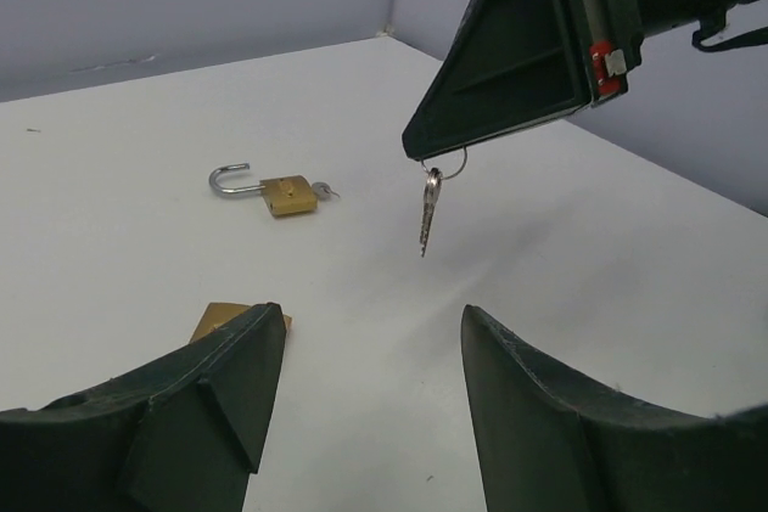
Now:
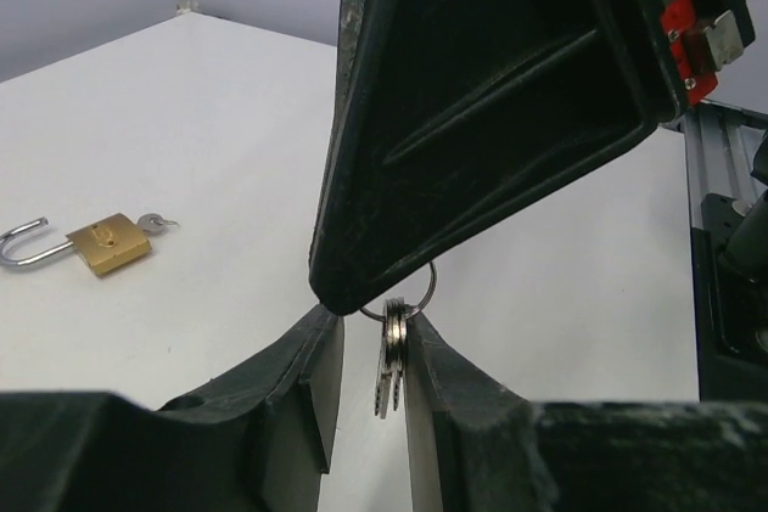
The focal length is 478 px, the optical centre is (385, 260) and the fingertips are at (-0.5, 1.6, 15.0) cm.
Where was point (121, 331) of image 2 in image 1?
[281, 259]
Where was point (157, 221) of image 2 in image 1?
[326, 189]
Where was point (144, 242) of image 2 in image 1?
[313, 201]
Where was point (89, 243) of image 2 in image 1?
[275, 190]
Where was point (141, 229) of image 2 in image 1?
[313, 191]
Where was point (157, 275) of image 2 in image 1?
[316, 228]
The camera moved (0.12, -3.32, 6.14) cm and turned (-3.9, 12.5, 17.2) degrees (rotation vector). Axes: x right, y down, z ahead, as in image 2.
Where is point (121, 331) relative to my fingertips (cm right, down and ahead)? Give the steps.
Same point in image 1: (281, 259)
Lens distortion: small
With the camera's turn undone = (281, 259) rotated by (3.9, -12.5, -17.2) degrees = (166, 275)
Shift in y = 275 - 331 = -56 px
Pixels from centre = 275 - 260 = 15 px
Depth = (focal length · move down - pixels from centre · move ahead) / shift = (478 · (-3.32) - 15 · 6.14) / (-56) = (-1586.96 - 92.1) / (-56) = -1679.06 / (-56) = 30.0 cm
Right of the camera = (x - centre x) · depth / focal length = (121 - 385) · 30.0 / 478 = -16.6 cm
Down from the camera = (y - centre y) · depth / focal length = (331 - 260) · 30.0 / 478 = 4.5 cm
From the fingertips = (right, down, depth) - fingertips = (-16.6, 4.5, 30.0) - (-0.5, 1.6, 15.0) = (-16.1, 2.9, 15.0) cm
Would the fingertips close on that exact spot? no
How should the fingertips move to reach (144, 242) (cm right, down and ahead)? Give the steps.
Same point in image 1: (313, 201)
Lens distortion: small
With the camera's turn undone = (313, 201) rotated by (3.9, -12.5, -17.2) degrees = (180, 205)
Shift in y = 205 - 242 = -37 px
Pixels from centre = 205 - 260 = -55 px
Depth = (focal length · move down - pixels from centre · move ahead) / shift = (478 · (-3.32) - (-55) · 6.14) / (-37) = (-1586.96 - (-337.7)) / (-37) = -1249.26 / (-37) = 33.8 cm
Right of the camera ≈ -17.2 cm
Down from the camera ≈ -1.3 cm
From the fingertips = (right, down, depth) - fingertips = (-17.2, -1.3, 33.8) - (-0.5, 1.6, 15.0) = (-16.7, -2.9, 18.8) cm
Would the fingertips close on that exact spot? no
